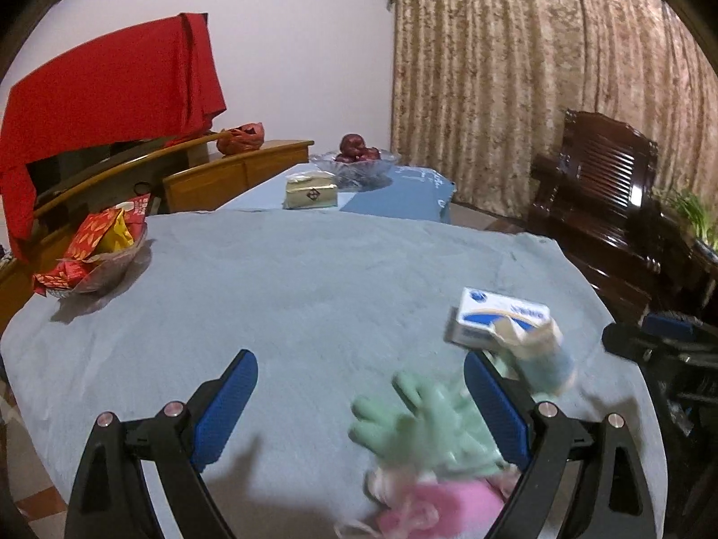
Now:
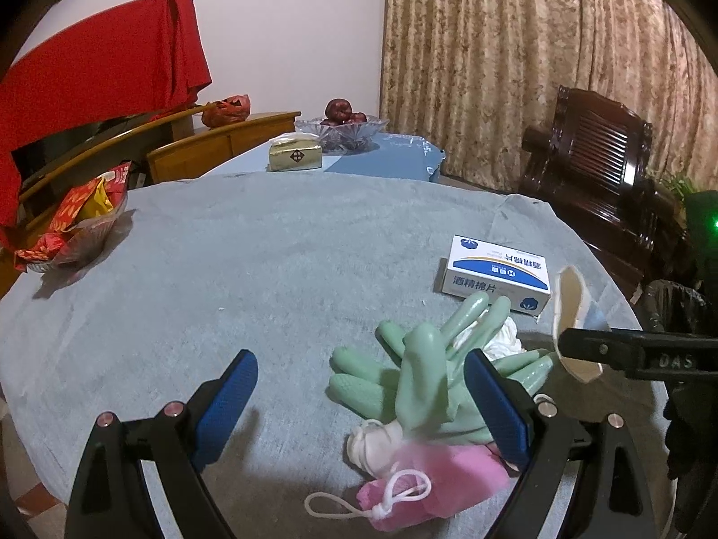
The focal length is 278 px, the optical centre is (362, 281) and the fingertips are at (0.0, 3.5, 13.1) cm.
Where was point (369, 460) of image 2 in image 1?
[387, 493]
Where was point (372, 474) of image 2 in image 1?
[390, 505]
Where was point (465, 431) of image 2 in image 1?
[469, 468]
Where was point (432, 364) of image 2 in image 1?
[442, 409]
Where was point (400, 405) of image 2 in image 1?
[414, 447]
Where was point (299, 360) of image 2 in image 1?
[323, 404]
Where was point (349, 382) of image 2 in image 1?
[369, 427]
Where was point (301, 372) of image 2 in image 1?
[325, 415]
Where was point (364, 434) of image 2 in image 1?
[383, 472]
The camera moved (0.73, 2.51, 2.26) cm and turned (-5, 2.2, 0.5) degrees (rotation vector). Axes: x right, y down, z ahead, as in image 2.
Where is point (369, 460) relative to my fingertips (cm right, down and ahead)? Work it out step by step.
Match in image 1: (387, 493)
Lens distortion: too large to triangulate
Depth by eye ≈ 12.0 cm
Right of the camera ≈ 0.4 cm
Down from the camera ≈ 9.1 cm
Offset = (right, down, depth) - fingertips = (0.4, 9.1, 12.0) - (0.0, 3.5, 13.1) = (0.4, 5.6, -1.1) cm
If I closed now, would that point be between the fingertips? no
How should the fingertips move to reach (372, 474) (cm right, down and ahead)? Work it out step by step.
Match in image 1: (390, 505)
Lens distortion: too large to triangulate
Depth by eye ≈ 11.9 cm
Right of the camera ≈ 0.6 cm
Down from the camera ≈ 10.1 cm
Offset = (right, down, depth) - fingertips = (0.6, 10.1, 11.9) - (0.0, 3.5, 13.1) = (0.6, 6.6, -1.2) cm
If I closed now, would that point be between the fingertips? no
